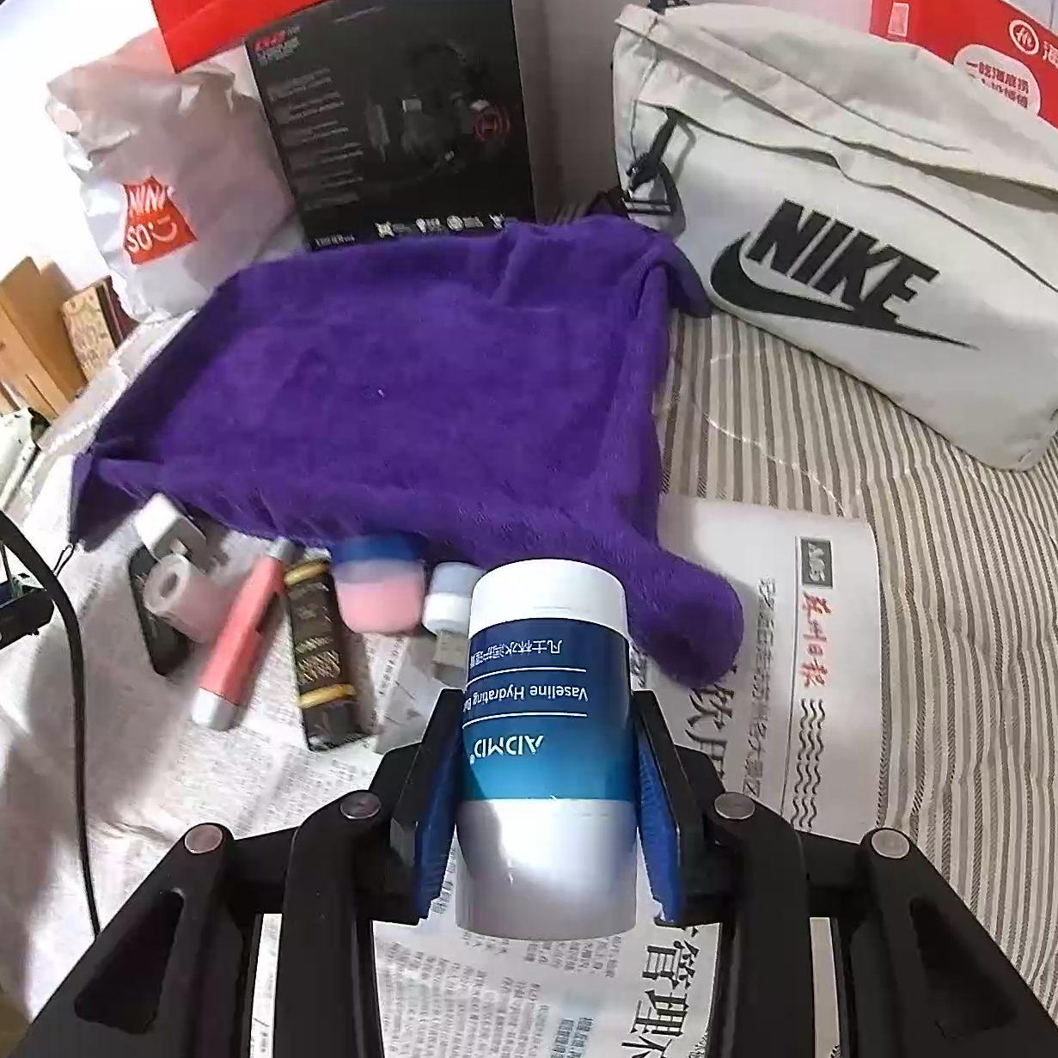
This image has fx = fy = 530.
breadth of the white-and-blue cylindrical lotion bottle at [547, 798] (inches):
1.3
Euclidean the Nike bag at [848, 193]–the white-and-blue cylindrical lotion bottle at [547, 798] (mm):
268
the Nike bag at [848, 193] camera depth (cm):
16.8
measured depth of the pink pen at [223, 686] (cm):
17.7
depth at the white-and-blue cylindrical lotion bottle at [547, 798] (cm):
8.7
